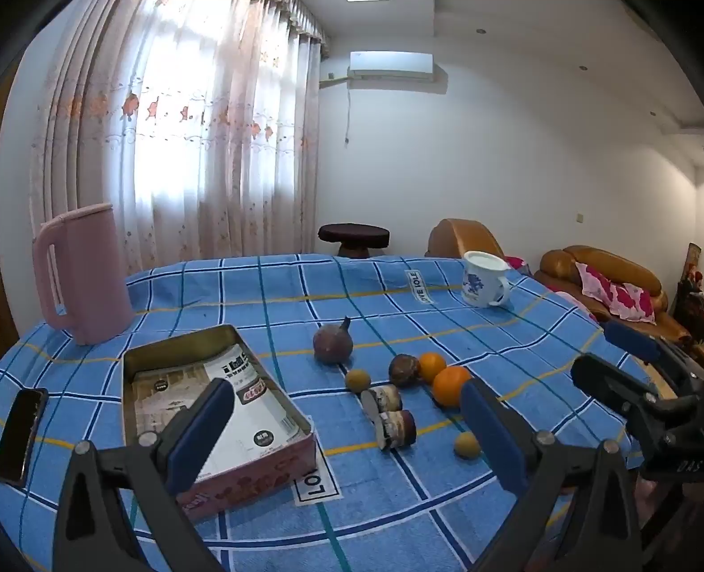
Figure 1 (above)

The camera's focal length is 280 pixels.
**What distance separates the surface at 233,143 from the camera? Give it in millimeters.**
1330

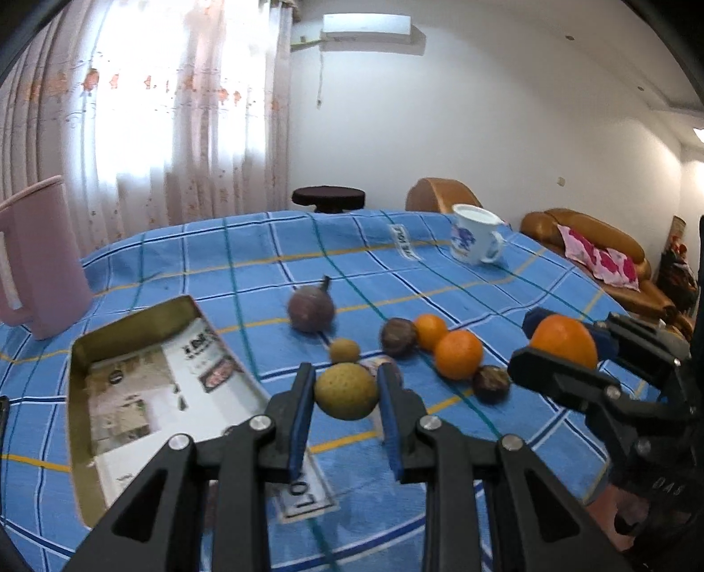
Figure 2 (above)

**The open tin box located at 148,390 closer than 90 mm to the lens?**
No.

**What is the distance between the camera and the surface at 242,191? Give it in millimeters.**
1782

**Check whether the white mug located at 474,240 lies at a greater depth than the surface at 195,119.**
No.

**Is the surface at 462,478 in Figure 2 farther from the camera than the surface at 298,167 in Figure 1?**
No.

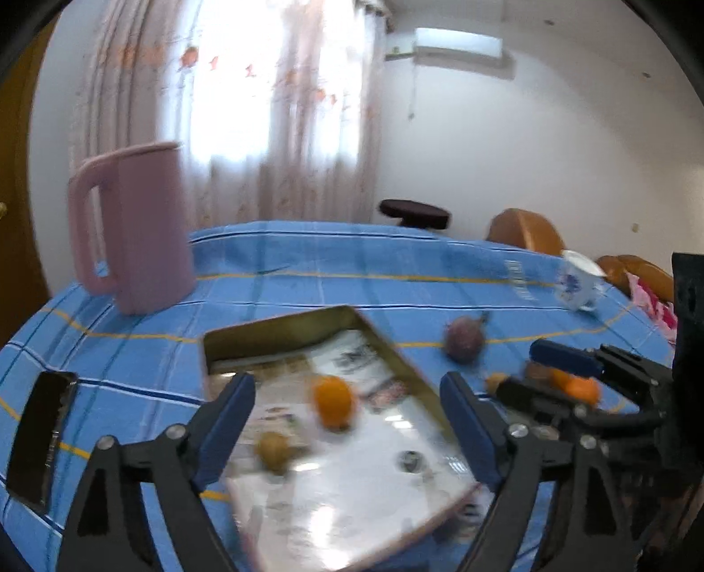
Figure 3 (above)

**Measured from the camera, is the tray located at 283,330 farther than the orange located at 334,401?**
Yes.

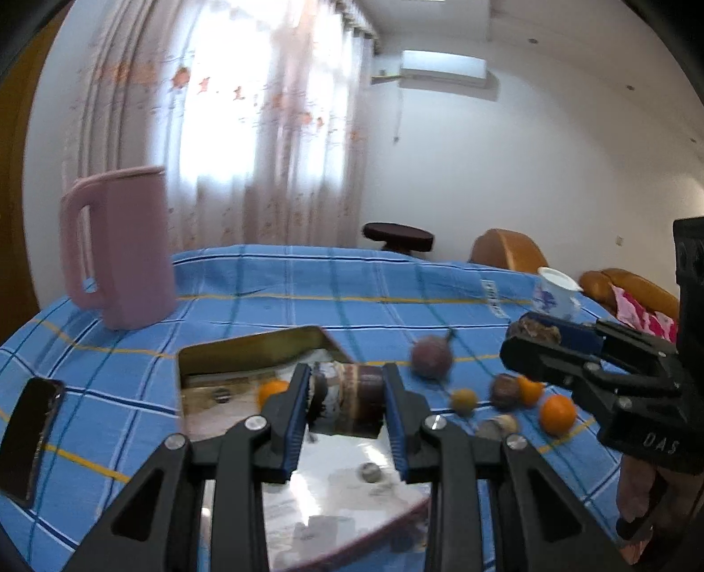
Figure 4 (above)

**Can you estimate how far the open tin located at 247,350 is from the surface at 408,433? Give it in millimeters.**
210

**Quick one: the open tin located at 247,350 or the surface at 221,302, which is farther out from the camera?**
surface at 221,302

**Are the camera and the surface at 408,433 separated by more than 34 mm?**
Yes.

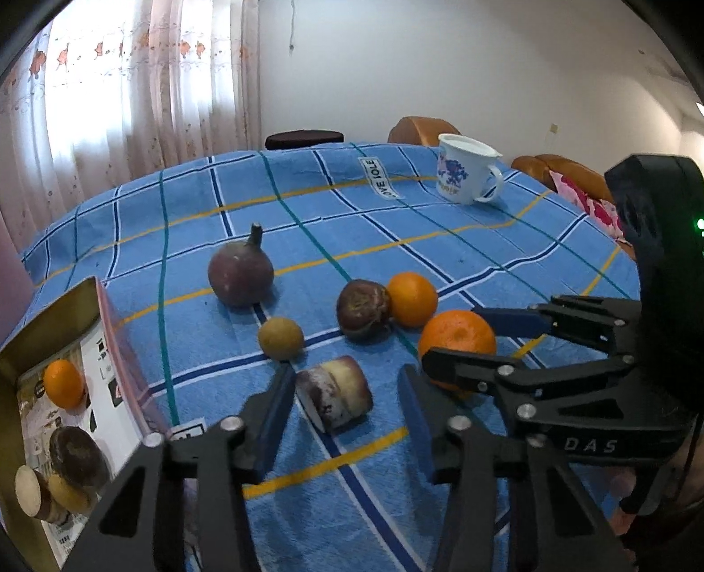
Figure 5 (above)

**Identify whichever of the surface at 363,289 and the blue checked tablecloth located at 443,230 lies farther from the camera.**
blue checked tablecloth located at 443,230

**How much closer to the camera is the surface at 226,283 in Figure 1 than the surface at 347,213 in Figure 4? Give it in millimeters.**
1962

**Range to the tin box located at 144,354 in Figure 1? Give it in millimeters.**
245

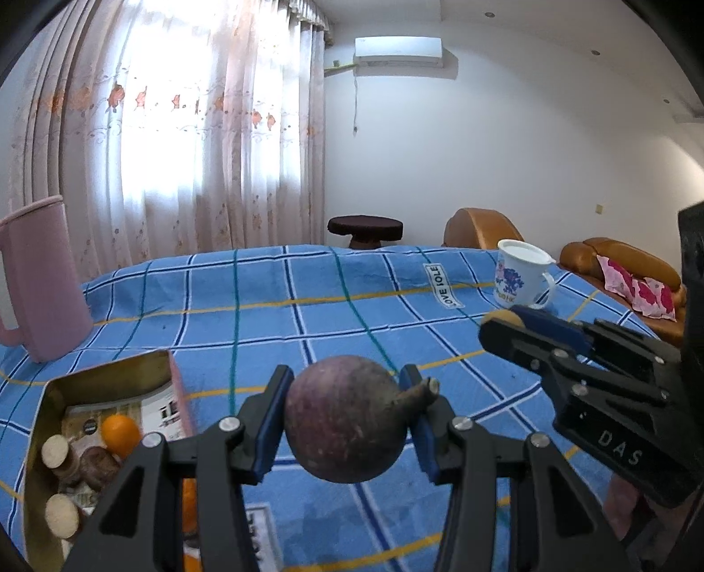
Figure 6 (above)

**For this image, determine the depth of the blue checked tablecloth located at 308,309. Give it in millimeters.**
357

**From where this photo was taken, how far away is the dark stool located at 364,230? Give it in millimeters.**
2043

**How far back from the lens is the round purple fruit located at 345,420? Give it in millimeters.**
77

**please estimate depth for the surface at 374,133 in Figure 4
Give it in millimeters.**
2394

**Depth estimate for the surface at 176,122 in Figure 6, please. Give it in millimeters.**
884

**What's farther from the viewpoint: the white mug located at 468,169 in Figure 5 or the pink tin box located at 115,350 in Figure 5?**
white mug

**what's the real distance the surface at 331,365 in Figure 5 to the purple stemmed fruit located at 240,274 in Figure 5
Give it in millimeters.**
92

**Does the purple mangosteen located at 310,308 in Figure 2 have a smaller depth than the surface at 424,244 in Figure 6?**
Yes.

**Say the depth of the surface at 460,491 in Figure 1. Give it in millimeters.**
163

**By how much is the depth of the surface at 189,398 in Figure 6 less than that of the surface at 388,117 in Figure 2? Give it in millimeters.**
1967

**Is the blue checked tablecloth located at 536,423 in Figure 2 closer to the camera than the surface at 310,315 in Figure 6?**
Yes.

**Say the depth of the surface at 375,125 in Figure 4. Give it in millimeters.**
2358

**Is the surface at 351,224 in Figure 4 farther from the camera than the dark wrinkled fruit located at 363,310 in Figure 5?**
Yes.

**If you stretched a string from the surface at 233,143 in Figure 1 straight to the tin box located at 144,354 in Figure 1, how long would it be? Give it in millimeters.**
1490

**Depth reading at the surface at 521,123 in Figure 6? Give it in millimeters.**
1833

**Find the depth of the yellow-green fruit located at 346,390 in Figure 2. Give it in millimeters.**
100

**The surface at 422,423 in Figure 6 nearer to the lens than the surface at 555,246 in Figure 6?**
Yes.

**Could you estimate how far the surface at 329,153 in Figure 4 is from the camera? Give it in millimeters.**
1985

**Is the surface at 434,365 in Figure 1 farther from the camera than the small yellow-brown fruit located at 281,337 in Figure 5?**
Yes.

